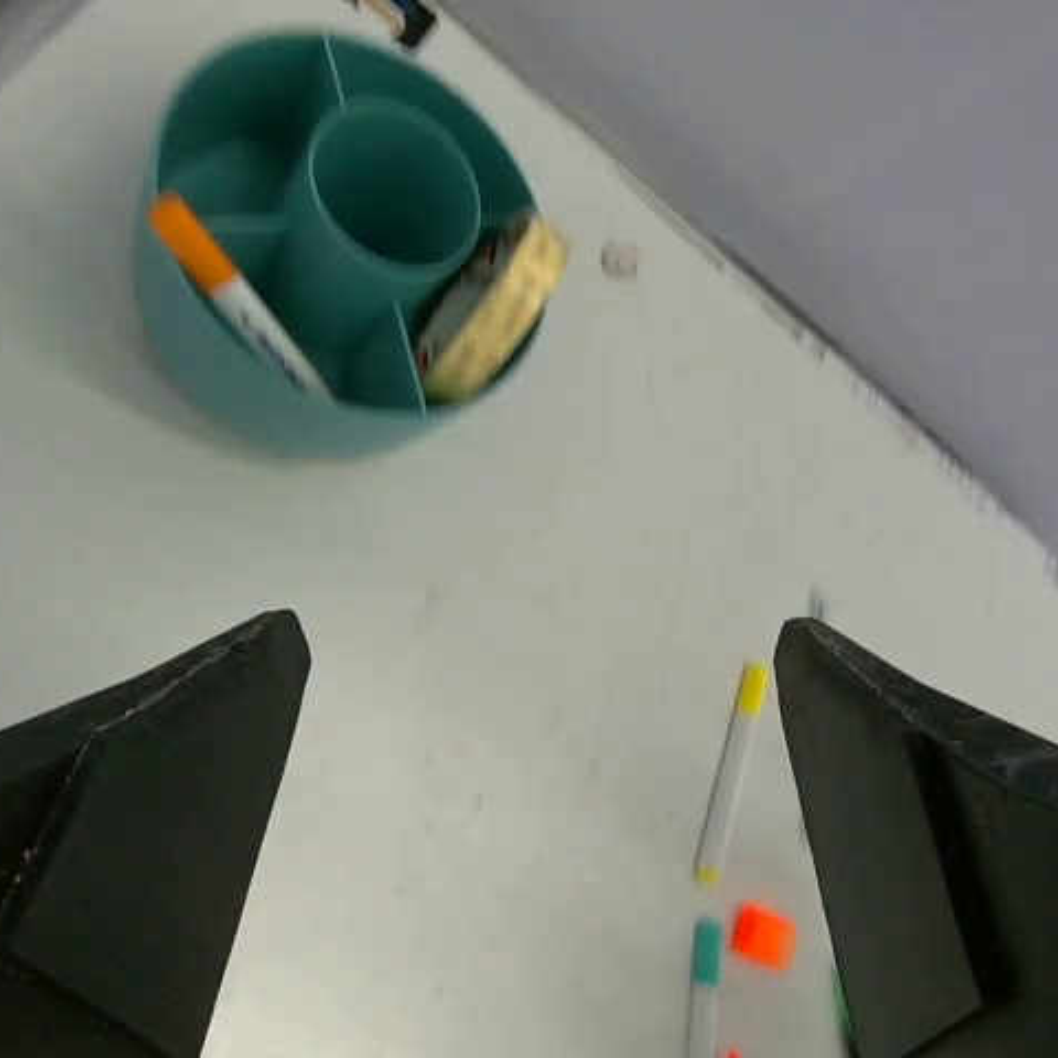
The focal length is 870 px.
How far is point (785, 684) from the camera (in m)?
0.145
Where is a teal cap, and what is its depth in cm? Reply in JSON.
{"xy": [708, 931], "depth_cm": 44.8}
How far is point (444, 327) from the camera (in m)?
0.322
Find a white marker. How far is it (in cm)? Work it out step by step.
Location: (757, 677)
Edges: (704, 882), (758, 666)
Size in the image = √((758 − 704)² + (882 − 666)²) = 223 px
Physical size ≈ 12.1 cm
Depth = focal length × physical size ÷ size in the image = 870 × 12.1 ÷ 223 = 47.2 cm
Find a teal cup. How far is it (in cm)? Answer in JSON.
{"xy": [347, 177], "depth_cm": 31.6}
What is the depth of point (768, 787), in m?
0.492
